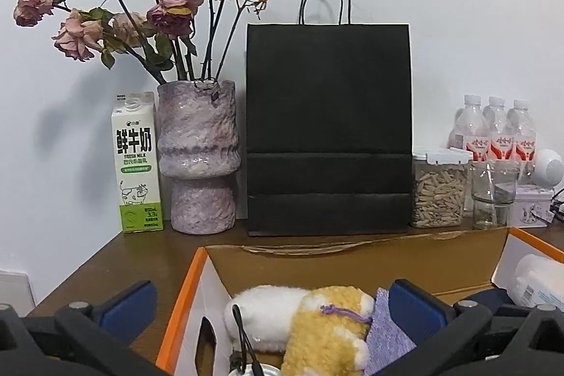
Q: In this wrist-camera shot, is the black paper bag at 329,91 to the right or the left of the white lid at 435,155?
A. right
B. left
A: B
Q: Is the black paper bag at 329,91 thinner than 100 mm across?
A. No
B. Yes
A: A
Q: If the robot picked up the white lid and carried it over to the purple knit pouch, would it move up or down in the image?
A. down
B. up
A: A
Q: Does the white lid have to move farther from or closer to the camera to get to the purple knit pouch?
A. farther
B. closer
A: B
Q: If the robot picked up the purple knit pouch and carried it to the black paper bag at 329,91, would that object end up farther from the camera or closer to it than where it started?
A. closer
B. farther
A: B
